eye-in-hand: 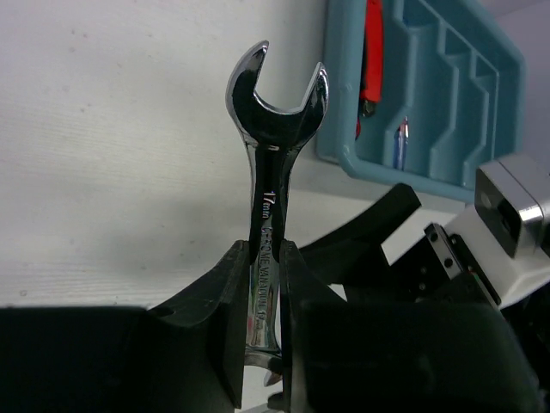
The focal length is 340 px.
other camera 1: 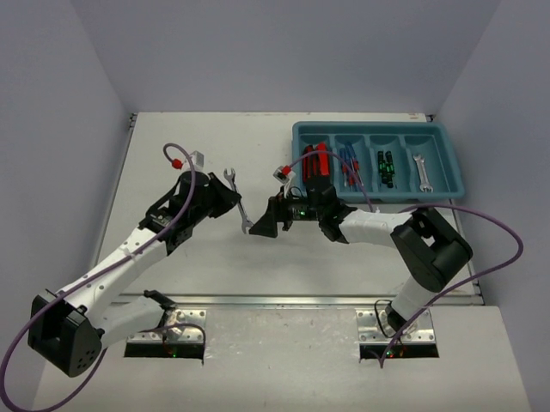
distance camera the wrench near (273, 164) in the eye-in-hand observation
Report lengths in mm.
approx. 125 mm
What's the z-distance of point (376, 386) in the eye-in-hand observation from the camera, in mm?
approx. 29 mm
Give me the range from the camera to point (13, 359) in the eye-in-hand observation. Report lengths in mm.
approx. 31 mm
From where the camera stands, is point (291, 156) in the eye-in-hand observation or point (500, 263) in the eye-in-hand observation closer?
point (291, 156) in the eye-in-hand observation
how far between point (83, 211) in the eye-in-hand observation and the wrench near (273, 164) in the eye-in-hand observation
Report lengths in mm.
approx. 203 mm
